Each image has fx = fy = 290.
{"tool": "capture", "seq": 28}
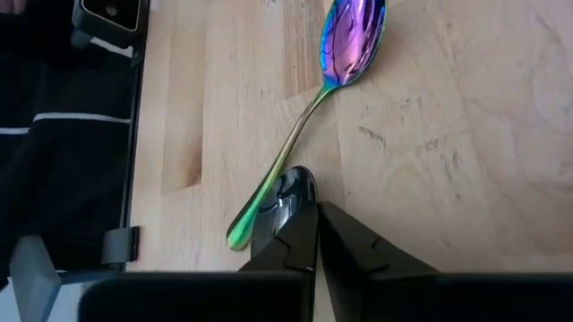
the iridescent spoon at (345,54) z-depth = 115 millimeters.
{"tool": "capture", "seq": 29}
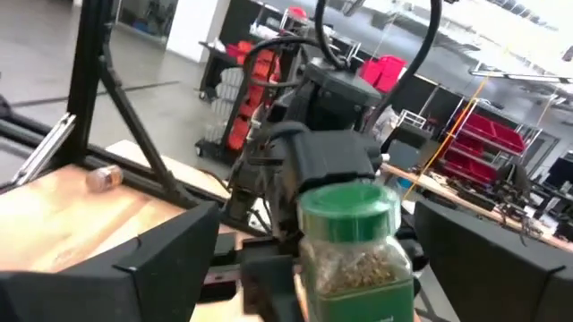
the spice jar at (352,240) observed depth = 113 millimeters.
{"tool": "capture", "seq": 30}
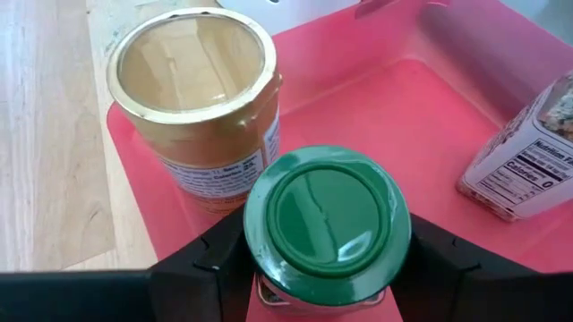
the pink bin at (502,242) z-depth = 171 millimeters.
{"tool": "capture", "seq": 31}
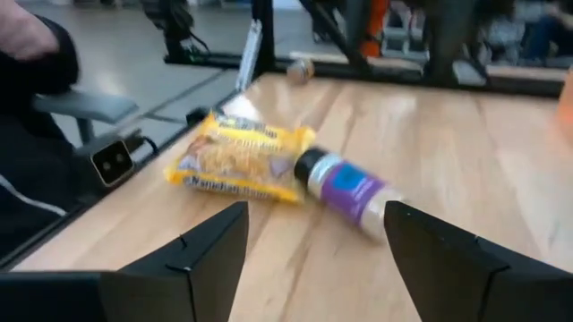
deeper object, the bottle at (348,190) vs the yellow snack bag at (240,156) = The yellow snack bag.
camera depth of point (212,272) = 70 millimeters.
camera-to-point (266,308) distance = 210 millimeters.
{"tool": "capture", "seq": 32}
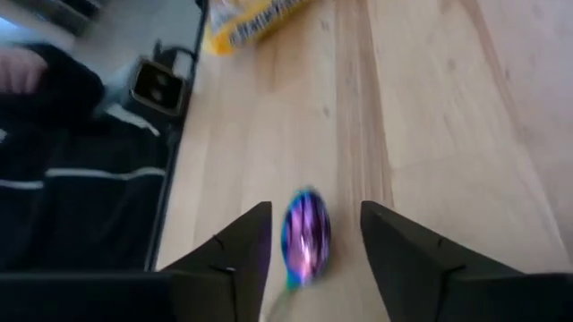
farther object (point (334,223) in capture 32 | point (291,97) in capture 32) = Point (291,97) in capture 32.
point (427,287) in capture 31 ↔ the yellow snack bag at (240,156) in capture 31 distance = 244 millimeters.
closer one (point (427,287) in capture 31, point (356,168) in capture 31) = Point (427,287) in capture 31.
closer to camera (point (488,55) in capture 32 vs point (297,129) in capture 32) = Point (488,55) in capture 32.
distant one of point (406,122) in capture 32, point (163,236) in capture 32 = Point (163,236) in capture 32.
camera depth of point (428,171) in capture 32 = 99 millimeters.
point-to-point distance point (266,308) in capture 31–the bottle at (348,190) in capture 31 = 117 millimeters.
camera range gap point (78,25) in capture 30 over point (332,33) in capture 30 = 32 millimeters.
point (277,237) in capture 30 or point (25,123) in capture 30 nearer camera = Point (277,237) in capture 30.
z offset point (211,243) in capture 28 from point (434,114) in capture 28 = 62 millimeters.
